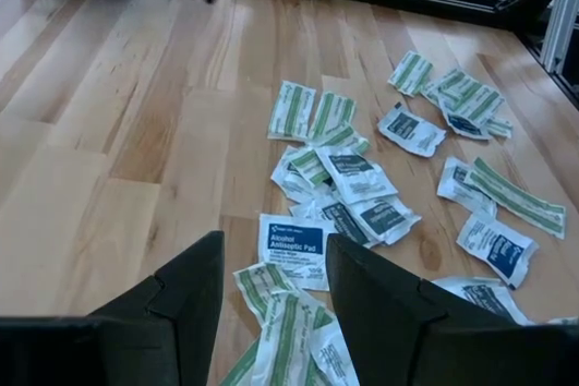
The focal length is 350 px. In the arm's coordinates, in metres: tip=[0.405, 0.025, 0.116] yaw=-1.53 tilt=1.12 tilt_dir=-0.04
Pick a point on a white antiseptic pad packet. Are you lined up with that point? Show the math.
White antiseptic pad packet: at (490, 240)
Spot straight below the gripper: (238, 367)
Gap right in the picture ~ 0.190 m
Gap up in the picture ~ 0.095 m
Picture right, in the arm's axes = (cos(yaw), sin(yaw)) = (cos(-1.53), sin(-1.53)) = (0.041, -0.999)
Picture up, in the arm's axes = (-sin(yaw), cos(yaw)) = (0.999, 0.041)
Move = gap right * picture right + gap up * picture up = 0.190 * (0.041, -0.999) + 0.095 * (0.999, 0.041) = (0.103, -0.186) m
Goal = tip + move = (0.405, 0.025) + (0.103, -0.186) = (0.508, -0.161) m
Length of the move = sqrt(0.103**2 + (-0.186)**2) = 0.213 m
Lined up (within 0.02 m)? 0.213 >= 0.02, so no
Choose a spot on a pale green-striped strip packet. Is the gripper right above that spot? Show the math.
Pale green-striped strip packet: at (543, 213)
Spot straight below the gripper: (238, 367)
Gap right in the picture ~ 0.257 m
Gap up in the picture ~ 0.130 m
Picture right, in the arm's axes = (cos(yaw), sin(yaw)) = (cos(-1.53), sin(-1.53)) = (0.041, -0.999)
Picture up, in the arm's axes = (-sin(yaw), cos(yaw)) = (0.999, 0.041)
Move = gap right * picture right + gap up * picture up = 0.257 * (0.041, -0.999) + 0.130 * (0.999, 0.041) = (0.140, -0.251) m
Goal = tip + move = (0.405, 0.025) + (0.140, -0.251) = (0.545, -0.226) m
Length of the move = sqrt(0.140**2 + (-0.251)**2) = 0.287 m
Lined up (within 0.02 m)? 0.287 >= 0.02, so no
